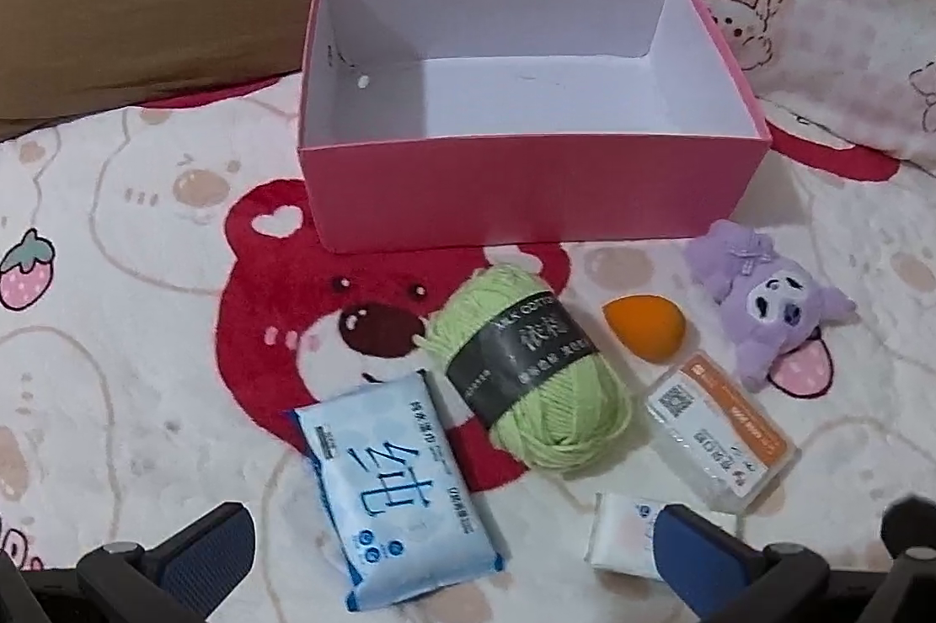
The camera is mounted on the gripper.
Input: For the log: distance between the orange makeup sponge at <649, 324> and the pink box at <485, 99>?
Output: around 23.9 centimetres
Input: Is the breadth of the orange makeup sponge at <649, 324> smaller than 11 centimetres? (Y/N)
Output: Y
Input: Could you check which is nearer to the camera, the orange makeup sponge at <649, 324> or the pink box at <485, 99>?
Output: the orange makeup sponge
